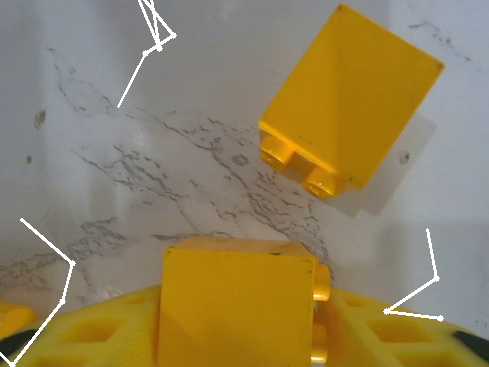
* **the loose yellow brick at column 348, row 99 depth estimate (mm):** 75
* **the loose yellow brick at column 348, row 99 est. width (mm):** 31
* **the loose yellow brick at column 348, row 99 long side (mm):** 52
